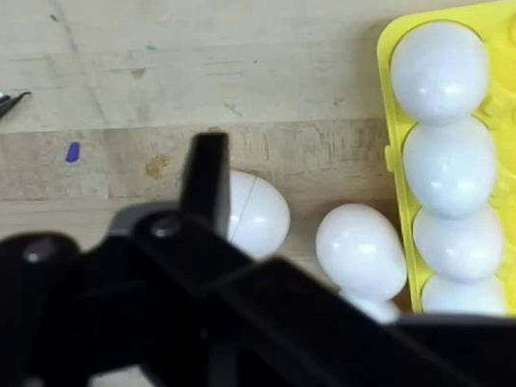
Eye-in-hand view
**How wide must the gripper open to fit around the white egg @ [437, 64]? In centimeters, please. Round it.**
Around 4 cm.

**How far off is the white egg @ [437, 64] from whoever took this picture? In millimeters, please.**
Around 311 mm.

